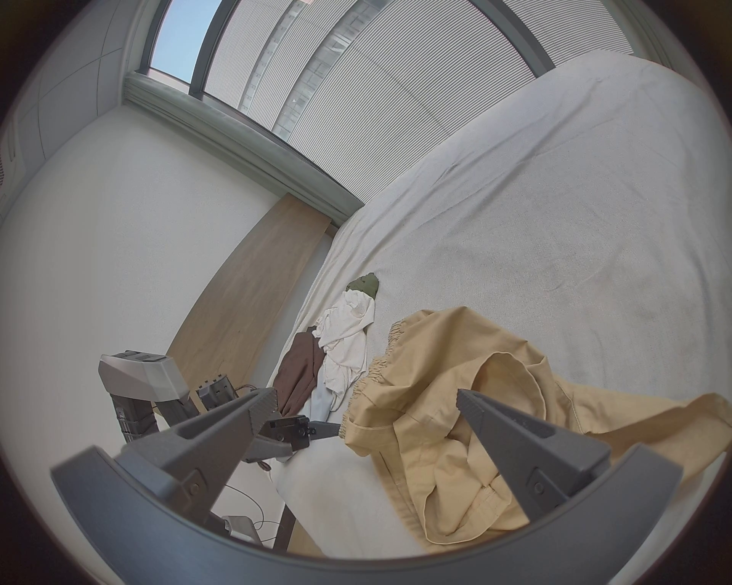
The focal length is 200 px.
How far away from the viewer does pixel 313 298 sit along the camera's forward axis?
3.142 feet

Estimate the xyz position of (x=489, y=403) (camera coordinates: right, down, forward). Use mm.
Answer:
(51, 45, 67)

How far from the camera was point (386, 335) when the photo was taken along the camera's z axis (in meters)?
0.39

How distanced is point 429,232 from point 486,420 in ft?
1.50

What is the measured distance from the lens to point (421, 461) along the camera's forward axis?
0.535 ft

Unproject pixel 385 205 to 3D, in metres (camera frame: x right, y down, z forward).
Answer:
(0.094, -0.405, 0.868)

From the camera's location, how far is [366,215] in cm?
103.0

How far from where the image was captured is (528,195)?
0.859 feet

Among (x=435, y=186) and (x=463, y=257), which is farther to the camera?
(x=435, y=186)

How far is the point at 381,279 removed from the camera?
52.8 centimetres

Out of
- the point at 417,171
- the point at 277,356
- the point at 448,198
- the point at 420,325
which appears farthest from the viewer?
the point at 277,356

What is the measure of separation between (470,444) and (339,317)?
39.7 centimetres

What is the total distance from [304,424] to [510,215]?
467 millimetres

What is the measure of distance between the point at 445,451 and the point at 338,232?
135.9 centimetres

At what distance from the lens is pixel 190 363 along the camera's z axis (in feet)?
2.16

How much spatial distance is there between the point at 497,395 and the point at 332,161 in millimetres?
1450

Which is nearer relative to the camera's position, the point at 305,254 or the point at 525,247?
the point at 525,247

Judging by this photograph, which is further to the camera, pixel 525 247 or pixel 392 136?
pixel 392 136

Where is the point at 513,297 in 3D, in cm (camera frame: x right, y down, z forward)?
(19.3, 0.6, 22.1)

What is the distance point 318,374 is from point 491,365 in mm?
407

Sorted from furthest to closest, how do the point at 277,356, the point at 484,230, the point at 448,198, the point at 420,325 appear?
the point at 277,356 > the point at 448,198 > the point at 484,230 > the point at 420,325

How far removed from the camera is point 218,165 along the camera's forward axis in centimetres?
105.7

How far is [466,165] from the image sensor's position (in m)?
0.48
